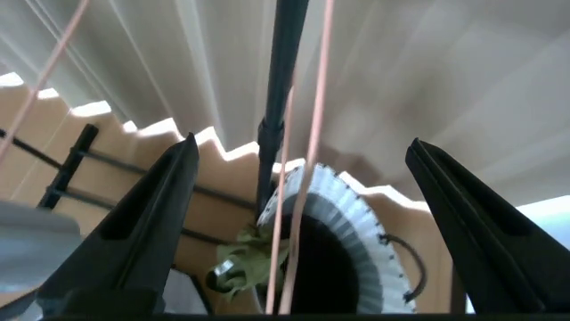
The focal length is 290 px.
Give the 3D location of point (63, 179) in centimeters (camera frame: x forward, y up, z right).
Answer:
(99.2, -6.2, -75.6)

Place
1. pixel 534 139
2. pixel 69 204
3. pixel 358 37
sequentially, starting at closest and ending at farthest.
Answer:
pixel 358 37, pixel 534 139, pixel 69 204

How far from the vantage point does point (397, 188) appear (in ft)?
3.584

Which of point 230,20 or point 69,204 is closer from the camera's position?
point 230,20

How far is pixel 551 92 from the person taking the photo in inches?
22.28

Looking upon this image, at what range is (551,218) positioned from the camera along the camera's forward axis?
2.403 ft

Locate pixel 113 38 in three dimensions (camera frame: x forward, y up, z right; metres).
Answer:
(0.660, 0.282, -0.389)

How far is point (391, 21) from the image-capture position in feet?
1.542

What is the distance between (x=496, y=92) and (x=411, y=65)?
7.97 inches

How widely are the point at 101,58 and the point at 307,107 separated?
1.708 feet

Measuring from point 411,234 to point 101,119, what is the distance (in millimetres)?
1231

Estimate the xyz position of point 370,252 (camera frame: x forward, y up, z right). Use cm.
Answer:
(71.7, -22.5, 21.6)

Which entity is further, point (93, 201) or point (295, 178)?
point (93, 201)

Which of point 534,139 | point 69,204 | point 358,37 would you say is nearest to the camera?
point 358,37

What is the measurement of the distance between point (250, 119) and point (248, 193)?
27.9cm

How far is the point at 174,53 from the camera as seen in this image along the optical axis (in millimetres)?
639

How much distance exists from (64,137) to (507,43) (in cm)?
129.3

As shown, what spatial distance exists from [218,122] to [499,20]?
75.0 centimetres

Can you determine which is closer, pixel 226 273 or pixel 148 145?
pixel 226 273

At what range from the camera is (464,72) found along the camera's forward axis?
553 millimetres

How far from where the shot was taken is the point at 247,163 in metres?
1.061

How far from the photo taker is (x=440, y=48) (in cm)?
50.5

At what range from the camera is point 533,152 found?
2.288 ft
